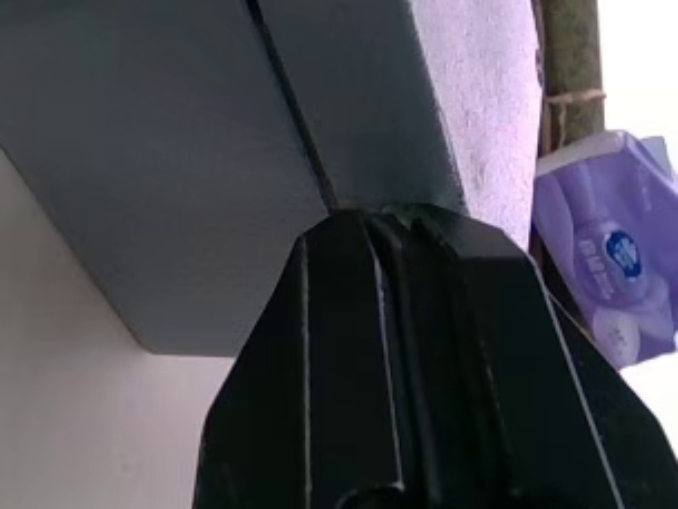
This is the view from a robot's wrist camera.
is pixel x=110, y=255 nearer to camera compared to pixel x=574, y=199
Yes
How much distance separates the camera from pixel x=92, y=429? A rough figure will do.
About 115 millimetres.
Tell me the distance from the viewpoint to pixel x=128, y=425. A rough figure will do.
Maybe 123 millimetres.
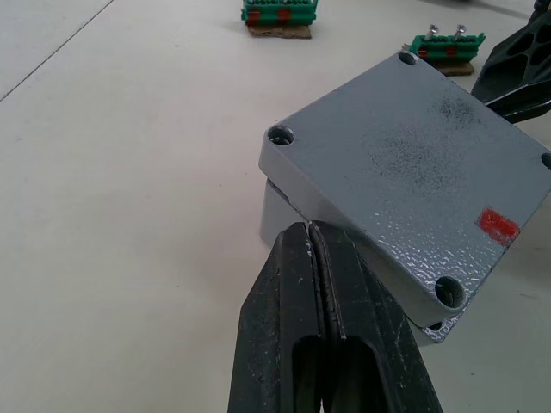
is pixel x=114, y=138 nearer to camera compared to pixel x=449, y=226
No
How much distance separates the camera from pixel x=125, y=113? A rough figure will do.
About 181 millimetres.
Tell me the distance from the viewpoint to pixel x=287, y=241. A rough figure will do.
Maybe 84 millimetres.
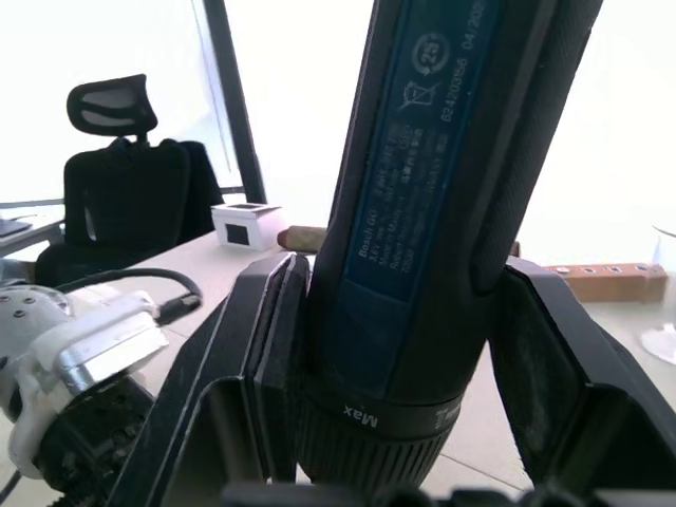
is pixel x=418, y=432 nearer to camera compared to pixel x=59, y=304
Yes
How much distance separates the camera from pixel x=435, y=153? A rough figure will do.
About 63 millimetres.
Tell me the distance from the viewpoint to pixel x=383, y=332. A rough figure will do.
Maybe 75 millimetres.
